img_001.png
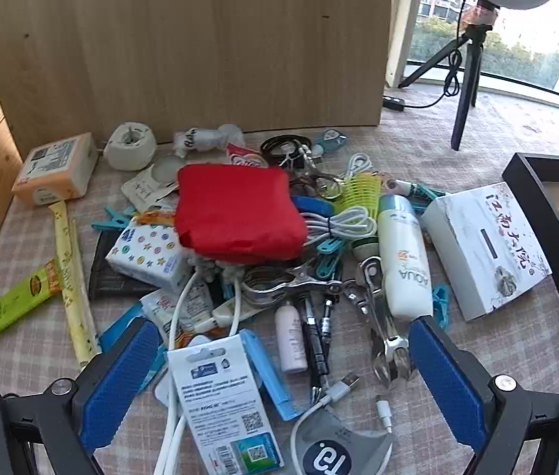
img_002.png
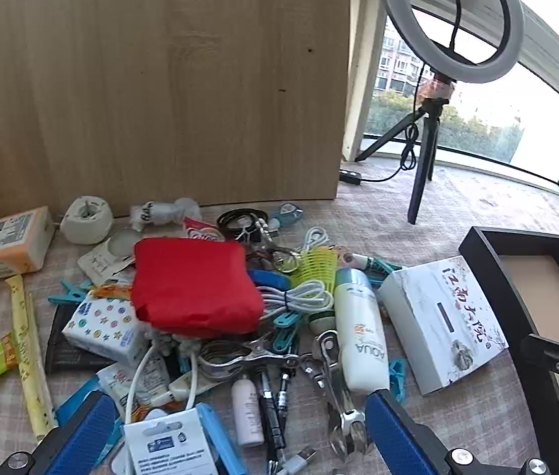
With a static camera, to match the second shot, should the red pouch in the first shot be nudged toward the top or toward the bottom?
toward the bottom
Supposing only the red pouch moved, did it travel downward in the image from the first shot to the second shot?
yes
